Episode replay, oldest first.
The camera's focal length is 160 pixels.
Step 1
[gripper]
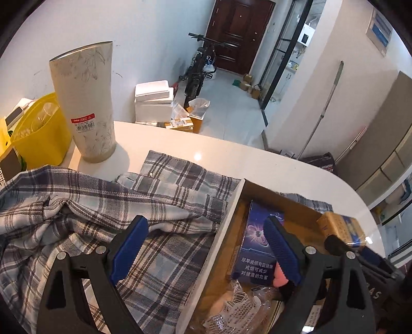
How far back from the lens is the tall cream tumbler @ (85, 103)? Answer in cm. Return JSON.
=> {"answer_cm": 12.5}
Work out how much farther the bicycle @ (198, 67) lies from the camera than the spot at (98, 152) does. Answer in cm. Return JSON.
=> {"answer_cm": 156.7}
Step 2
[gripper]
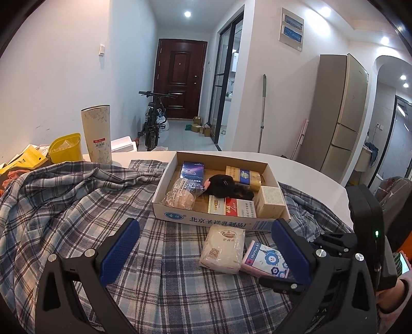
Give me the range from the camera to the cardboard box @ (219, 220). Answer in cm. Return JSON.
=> {"answer_cm": 24.5}
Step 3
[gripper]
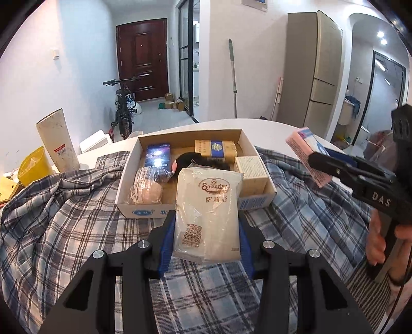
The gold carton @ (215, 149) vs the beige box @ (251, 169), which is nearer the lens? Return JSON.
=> {"answer": "beige box"}
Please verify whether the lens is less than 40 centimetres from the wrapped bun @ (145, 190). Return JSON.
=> {"answer": true}
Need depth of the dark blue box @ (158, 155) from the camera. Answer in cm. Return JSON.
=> {"answer_cm": 30.2}
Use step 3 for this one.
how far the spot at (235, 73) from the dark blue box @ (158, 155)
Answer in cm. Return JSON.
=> {"answer_cm": 142.1}
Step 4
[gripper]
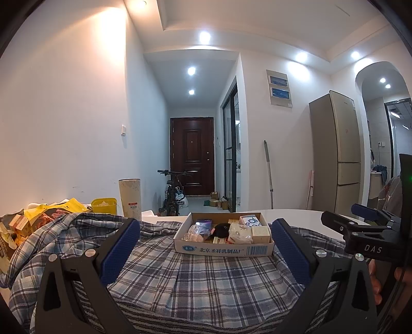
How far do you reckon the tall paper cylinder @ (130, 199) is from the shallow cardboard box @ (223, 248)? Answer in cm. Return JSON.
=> {"answer_cm": 35.7}
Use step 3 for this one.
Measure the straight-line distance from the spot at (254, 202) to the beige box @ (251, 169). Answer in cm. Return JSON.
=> {"answer_cm": 5.0}
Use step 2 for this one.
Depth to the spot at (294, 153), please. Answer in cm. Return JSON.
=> {"answer_cm": 176.0}
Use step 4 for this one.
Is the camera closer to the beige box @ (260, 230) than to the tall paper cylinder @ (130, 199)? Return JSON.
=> {"answer": true}
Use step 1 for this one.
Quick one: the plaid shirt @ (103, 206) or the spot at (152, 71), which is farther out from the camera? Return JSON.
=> {"answer": "spot at (152, 71)"}
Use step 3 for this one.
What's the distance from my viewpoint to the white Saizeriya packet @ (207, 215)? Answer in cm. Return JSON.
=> {"answer_cm": 10.7}
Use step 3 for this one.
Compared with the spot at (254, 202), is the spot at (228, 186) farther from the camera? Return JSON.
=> {"answer": false}
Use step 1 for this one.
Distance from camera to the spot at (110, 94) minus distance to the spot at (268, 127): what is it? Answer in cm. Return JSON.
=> {"answer_cm": -141.3}
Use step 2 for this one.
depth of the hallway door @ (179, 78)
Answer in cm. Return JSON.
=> {"answer_cm": 340.2}
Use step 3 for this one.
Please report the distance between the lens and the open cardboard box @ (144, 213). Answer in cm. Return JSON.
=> {"answer_cm": 21.4}
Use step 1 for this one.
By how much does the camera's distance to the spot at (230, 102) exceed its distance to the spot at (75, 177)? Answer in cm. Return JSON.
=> {"answer_cm": 194.5}
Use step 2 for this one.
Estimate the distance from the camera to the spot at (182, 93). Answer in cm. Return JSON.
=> {"answer_cm": 361.8}
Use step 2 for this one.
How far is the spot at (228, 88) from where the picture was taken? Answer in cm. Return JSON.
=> {"answer_cm": 227.5}
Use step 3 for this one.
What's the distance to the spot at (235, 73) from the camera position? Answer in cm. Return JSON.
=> {"answer_cm": 129.6}
